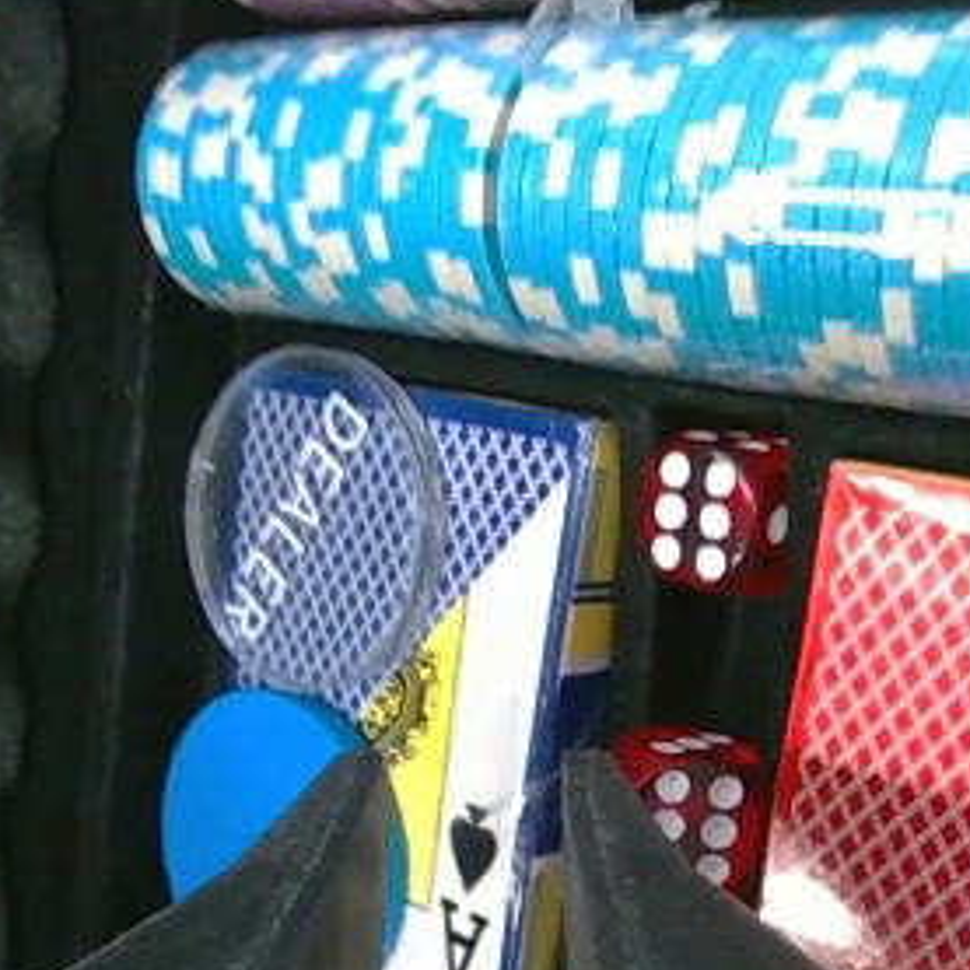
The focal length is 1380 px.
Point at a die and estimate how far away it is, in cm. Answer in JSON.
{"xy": [712, 527], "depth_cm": 16.3}
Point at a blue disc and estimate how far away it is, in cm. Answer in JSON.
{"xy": [253, 751], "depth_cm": 20.8}
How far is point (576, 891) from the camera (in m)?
0.11
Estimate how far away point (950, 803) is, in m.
0.14
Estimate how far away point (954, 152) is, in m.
0.12
